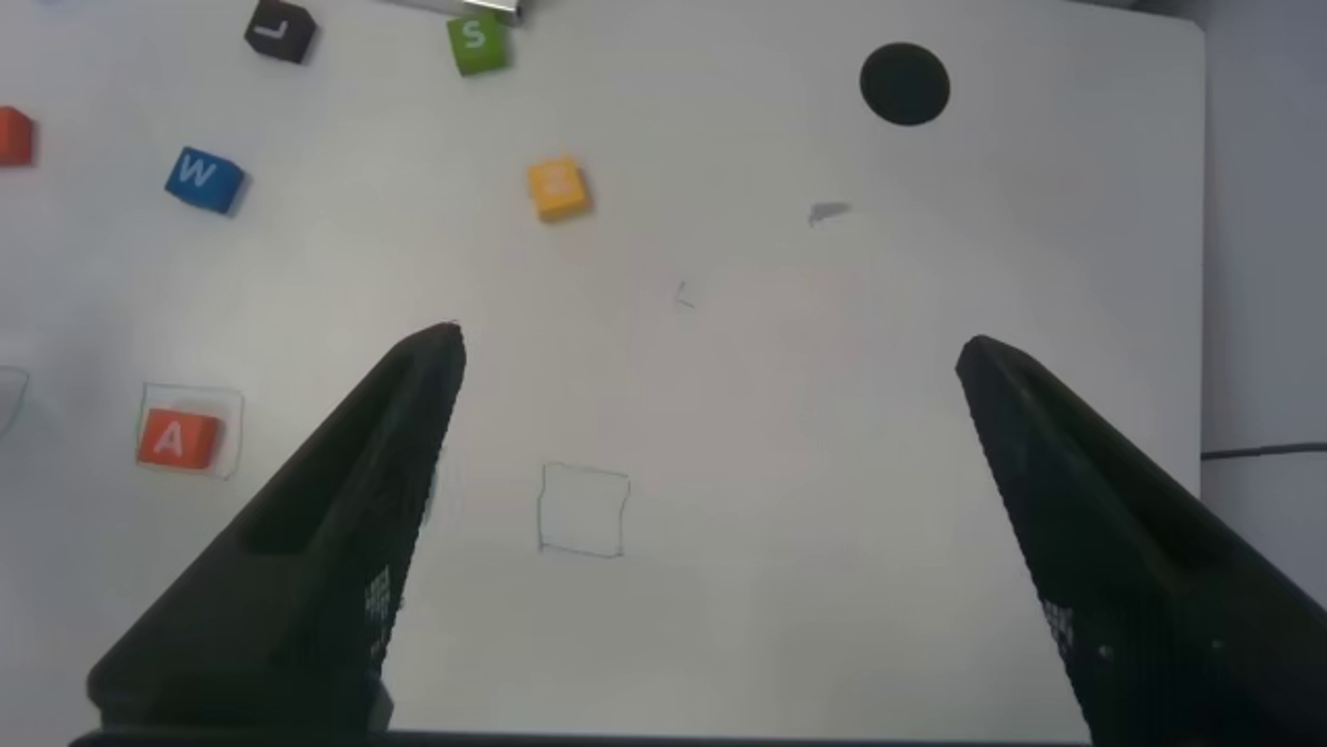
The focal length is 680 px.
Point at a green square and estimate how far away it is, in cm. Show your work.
Location: (477, 32)
Endpoints: (452, 49), (504, 37)
Size in the image = √((504 - 452)² + (49 - 37)²) = 53 px
Actual size ≈ 3.3 cm
Distance = focal length × actual size / size in the image = 680 × 3.3 / 53 = 42.3 cm
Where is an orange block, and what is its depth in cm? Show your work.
Location: (177, 443)
Endpoints: (175, 465), (184, 414)
Size in the image = √((184 - 175)² + (465 - 414)²) = 52 px
Actual size ≈ 2.8 cm
Distance = focal length × actual size / size in the image = 680 × 2.8 / 52 = 36.6 cm
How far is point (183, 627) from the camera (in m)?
0.071
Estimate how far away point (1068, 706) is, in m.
0.375
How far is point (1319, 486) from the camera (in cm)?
35.0
